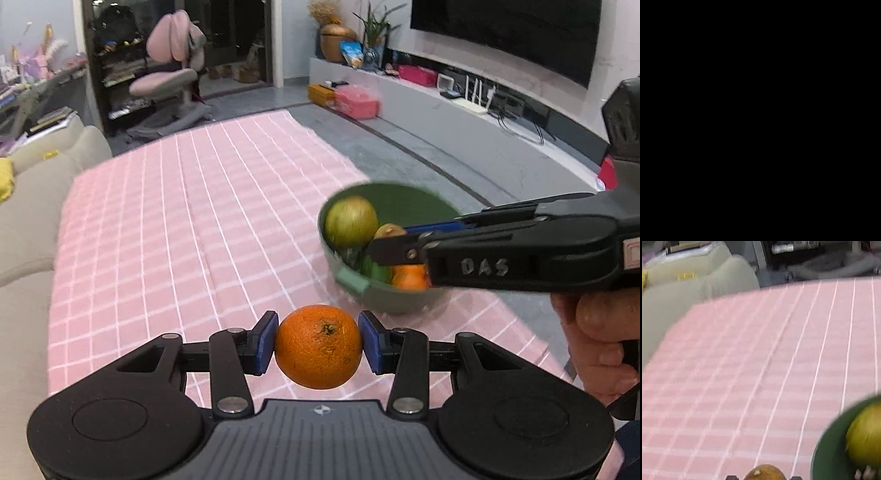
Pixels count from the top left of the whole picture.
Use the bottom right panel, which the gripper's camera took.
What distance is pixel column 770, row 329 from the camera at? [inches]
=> around 27.0in
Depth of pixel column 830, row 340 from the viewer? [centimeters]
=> around 58.8cm
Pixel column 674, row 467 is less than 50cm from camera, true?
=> yes
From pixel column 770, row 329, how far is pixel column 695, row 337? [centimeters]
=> around 18.7cm
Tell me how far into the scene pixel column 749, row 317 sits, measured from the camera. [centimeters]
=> around 77.2cm
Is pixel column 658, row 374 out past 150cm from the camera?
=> no
